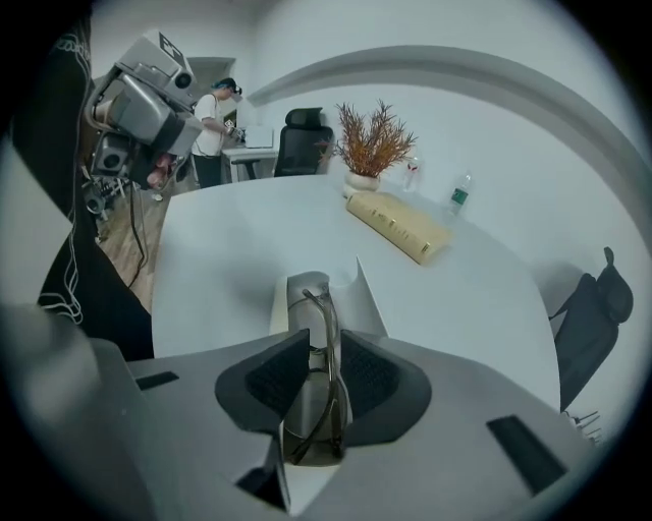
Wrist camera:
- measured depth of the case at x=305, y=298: 16.8 cm
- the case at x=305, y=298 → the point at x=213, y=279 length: 12.0 cm
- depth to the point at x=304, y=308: 15.9 cm
